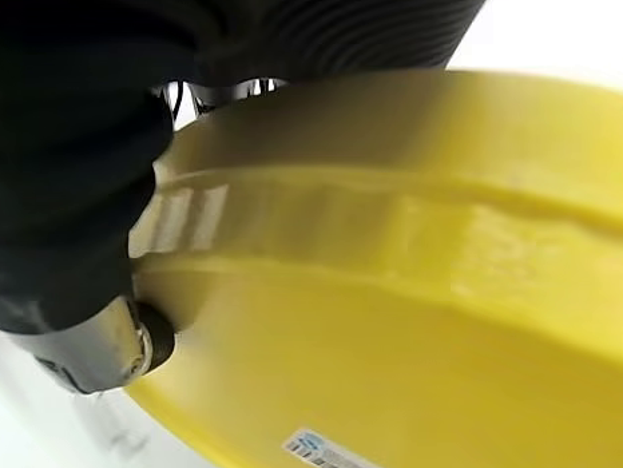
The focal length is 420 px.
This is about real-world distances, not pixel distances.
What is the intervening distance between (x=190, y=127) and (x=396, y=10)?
0.050 m

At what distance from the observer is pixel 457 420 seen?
0.116 metres

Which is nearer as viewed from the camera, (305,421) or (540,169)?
(540,169)

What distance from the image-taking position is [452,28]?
8.5 centimetres

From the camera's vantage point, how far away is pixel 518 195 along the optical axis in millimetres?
71

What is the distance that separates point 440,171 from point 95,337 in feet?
0.245

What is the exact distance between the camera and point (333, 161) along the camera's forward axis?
0.075m

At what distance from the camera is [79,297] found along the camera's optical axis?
7.4cm

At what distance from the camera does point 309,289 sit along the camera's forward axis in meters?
0.083

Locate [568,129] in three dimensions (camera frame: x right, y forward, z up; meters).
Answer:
(0.041, 0.075, 0.017)

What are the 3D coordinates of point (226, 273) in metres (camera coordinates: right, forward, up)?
(-0.019, 0.094, -0.009)

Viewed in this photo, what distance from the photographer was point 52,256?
0.063m

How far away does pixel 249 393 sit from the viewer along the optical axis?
0.150 metres

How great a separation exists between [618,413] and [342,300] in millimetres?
56

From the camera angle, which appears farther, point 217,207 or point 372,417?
point 372,417

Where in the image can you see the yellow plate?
(453, 356)

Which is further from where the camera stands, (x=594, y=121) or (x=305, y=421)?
(x=305, y=421)

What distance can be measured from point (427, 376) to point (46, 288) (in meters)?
0.084
